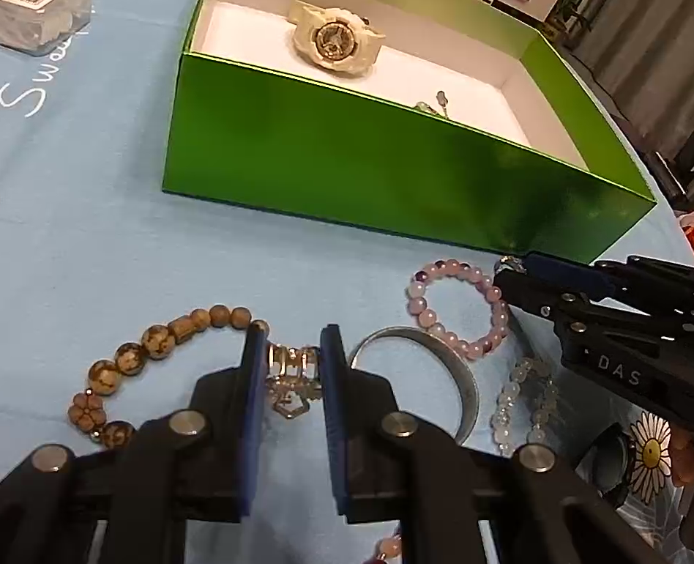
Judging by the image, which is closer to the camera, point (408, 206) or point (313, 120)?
point (313, 120)

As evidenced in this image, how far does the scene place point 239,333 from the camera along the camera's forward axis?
17.0cm

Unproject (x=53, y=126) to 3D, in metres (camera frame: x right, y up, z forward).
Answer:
(-0.144, 0.073, 0.177)

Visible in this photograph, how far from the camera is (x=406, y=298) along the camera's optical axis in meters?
0.21

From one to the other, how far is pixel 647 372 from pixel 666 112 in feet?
8.37

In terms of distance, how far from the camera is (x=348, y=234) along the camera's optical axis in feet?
0.71

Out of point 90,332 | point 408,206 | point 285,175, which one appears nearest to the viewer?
point 90,332

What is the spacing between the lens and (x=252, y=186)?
0.19 meters

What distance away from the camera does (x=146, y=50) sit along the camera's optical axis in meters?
0.23

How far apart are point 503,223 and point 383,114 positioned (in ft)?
0.34

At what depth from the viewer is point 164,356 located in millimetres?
152

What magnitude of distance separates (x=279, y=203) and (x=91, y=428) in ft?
0.41

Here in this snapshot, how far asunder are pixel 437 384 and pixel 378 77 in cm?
22.7

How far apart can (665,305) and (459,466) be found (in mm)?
195

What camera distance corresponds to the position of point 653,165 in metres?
1.75

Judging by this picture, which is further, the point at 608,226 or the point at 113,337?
the point at 608,226

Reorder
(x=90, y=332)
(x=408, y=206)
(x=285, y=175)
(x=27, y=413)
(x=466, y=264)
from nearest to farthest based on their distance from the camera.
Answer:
(x=27, y=413)
(x=90, y=332)
(x=285, y=175)
(x=408, y=206)
(x=466, y=264)

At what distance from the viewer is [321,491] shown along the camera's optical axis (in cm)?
15.1

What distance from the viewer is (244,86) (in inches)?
5.64

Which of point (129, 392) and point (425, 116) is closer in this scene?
point (129, 392)

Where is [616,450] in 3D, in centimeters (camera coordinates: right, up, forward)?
(14.2, -9.1, 19.3)

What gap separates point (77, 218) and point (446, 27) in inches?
12.56

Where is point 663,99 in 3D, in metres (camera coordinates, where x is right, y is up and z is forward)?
(1.782, 0.900, 1.866)
